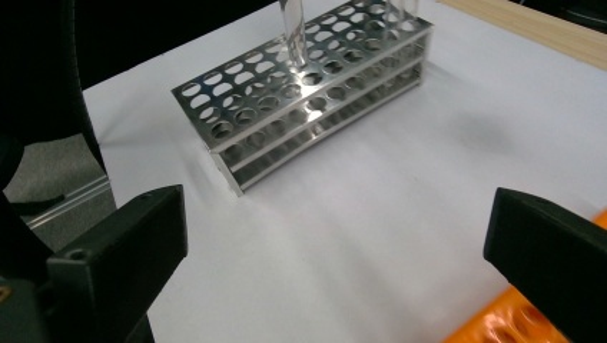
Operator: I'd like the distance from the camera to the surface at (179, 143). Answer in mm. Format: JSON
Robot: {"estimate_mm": 364}
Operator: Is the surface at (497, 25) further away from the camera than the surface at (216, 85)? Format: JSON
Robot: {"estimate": true}
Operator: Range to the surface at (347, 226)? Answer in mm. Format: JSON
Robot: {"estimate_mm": 270}
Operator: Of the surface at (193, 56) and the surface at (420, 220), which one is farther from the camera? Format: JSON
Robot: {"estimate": "surface at (193, 56)"}
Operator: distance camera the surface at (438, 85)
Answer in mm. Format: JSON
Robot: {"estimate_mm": 352}
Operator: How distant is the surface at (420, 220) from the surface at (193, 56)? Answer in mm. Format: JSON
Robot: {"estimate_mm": 400}
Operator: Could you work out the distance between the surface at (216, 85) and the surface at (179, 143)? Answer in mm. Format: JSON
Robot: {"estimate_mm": 105}
